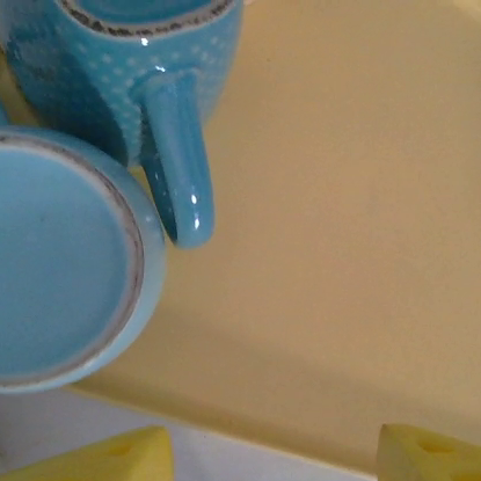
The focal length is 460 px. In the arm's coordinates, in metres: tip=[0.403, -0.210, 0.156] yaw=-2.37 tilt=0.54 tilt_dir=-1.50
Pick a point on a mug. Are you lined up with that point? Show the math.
Mug: pixel (30, 237)
Going straight down, the gripper lands at: (175, 340)
Gap right in the picture ≈ -0.047 m
Gap up in the picture ≈ 0.045 m
Picture right, in the arm's axes = (cos(yaw), sin(yaw)) = (cos(-2.37), sin(-2.37)) = (-0.717, -0.697)
Picture up, in the arm's axes = (-sin(yaw), cos(yaw)) = (0.697, -0.717)
Move = gap right * picture right + gap up * picture up = -0.047 * (-0.717, -0.697) + 0.045 * (0.697, -0.717) = (0.065, 0.000) m
Target = tip + move = (0.403, -0.210) + (0.065, 0.000) = (0.468, -0.210) m
Length of the move = sqrt(0.065^2 + 0.000^2) = 0.065 m
Lined up (within 0.02 m)? 0.065 >= 0.02, so no
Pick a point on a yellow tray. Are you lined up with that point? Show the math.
Yellow tray: pixel (417, 261)
Going straight down, the gripper lands at: (175, 340)
Gap right in the picture ≈ 0.136 m
Gap up in the picture ≈ 0.035 m
Picture right, in the arm's axes = (cos(yaw), sin(yaw)) = (cos(-2.37), sin(-2.37)) = (-0.717, -0.697)
Picture up, in the arm's axes = (-sin(yaw), cos(yaw)) = (0.697, -0.717)
Move = gap right * picture right + gap up * picture up = 0.136 * (-0.717, -0.697) + 0.035 * (0.697, -0.717) = (-0.073, -0.120) m
Target = tip + move = (0.403, -0.210) + (-0.073, -0.120) = (0.330, -0.330) m
Length of the move = sqrt((-0.073)^2 + (-0.120)^2) = 0.140 m
Lined up (within 0.02 m)? 0.140 >= 0.02, so no
